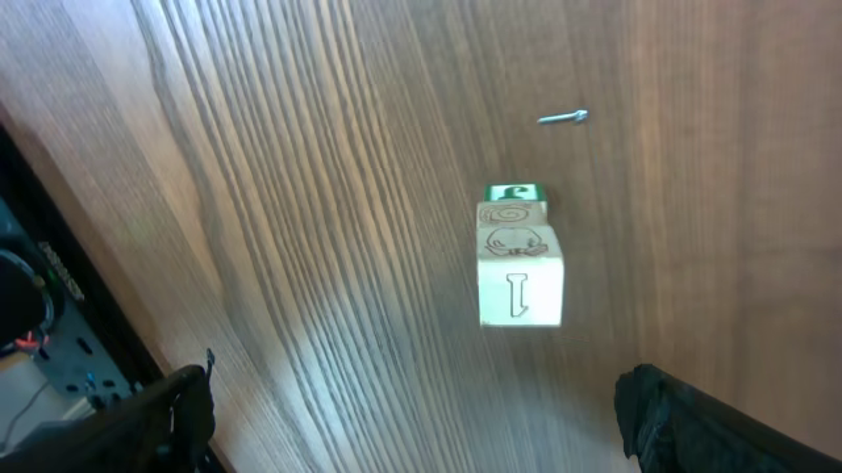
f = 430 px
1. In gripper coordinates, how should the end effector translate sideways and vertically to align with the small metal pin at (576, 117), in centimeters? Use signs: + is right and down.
7.8, -3.3
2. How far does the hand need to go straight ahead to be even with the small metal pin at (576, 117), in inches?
5.8
